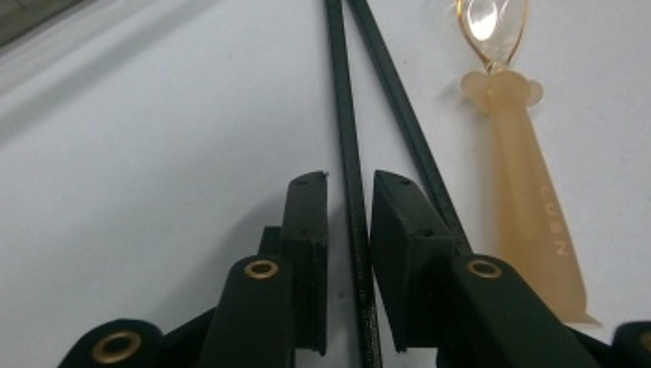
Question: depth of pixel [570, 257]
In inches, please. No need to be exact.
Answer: 4 inches

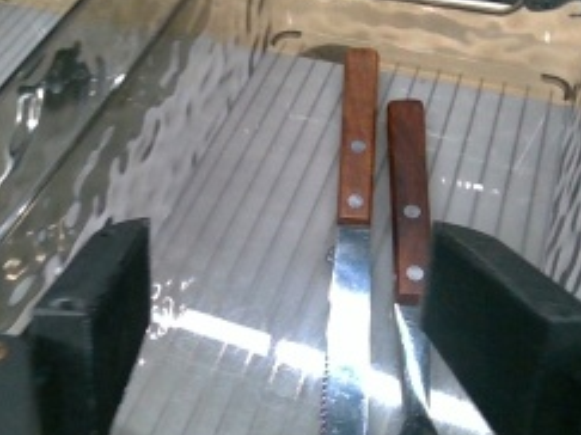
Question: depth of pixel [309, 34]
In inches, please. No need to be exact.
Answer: 11 inches

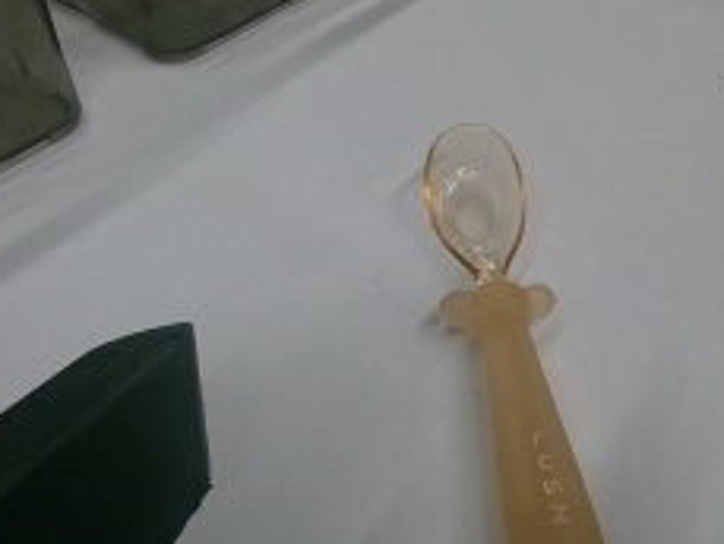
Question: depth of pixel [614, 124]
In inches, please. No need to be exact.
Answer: 9 inches

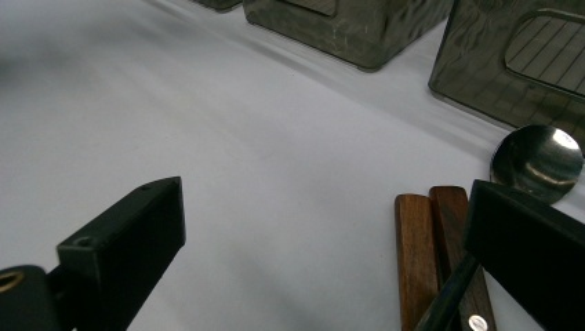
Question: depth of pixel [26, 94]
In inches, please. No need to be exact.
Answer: 10 inches

